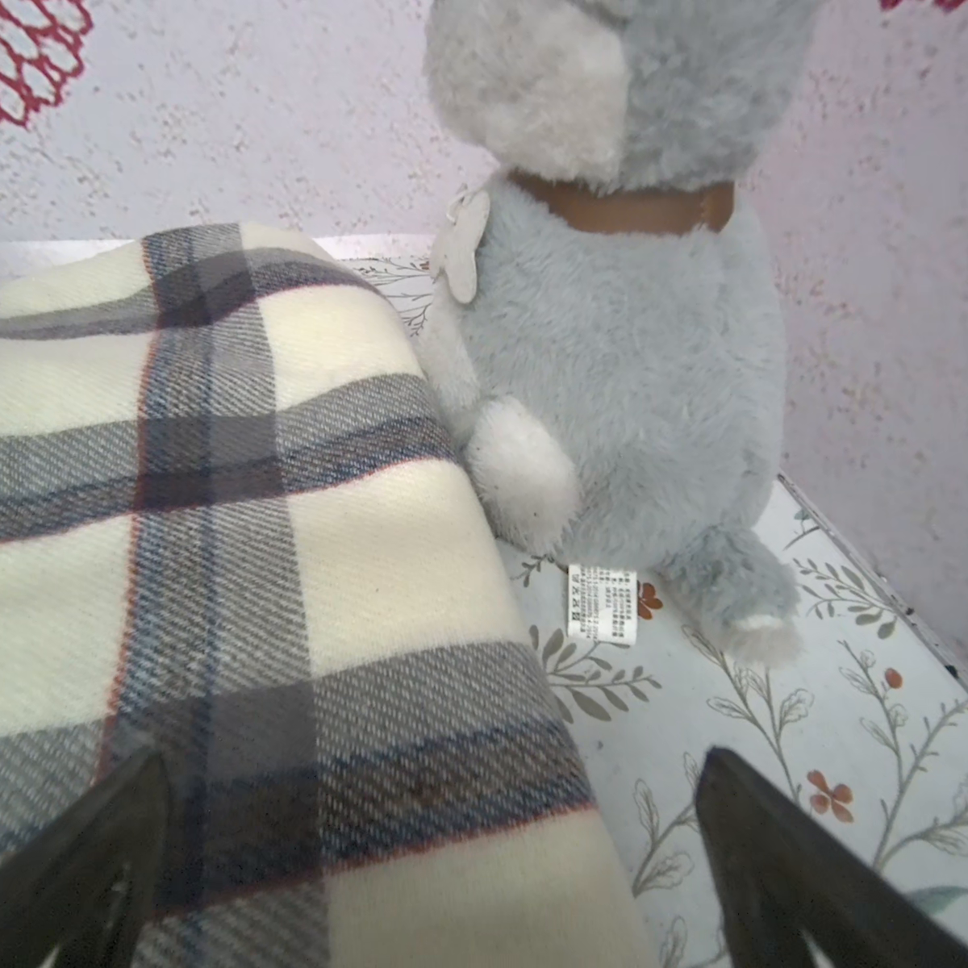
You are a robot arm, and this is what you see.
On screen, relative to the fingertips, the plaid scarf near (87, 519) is higher.
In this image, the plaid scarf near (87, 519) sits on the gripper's left.
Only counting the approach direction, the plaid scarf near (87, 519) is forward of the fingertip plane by 0.10 metres.
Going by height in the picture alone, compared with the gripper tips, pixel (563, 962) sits lower.
